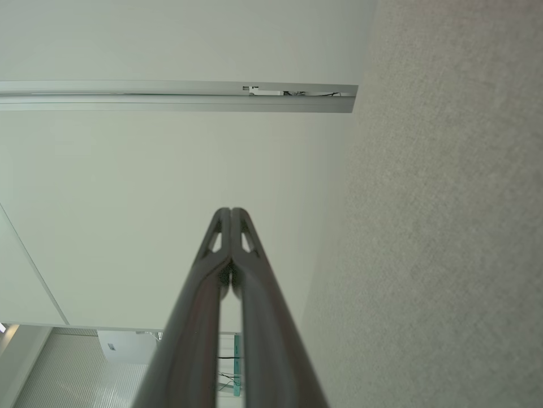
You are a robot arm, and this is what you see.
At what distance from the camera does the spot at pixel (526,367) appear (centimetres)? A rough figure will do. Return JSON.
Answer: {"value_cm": 14}
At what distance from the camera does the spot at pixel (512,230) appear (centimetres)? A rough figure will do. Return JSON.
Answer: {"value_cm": 15}
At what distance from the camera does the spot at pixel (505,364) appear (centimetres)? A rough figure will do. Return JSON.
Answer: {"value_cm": 15}
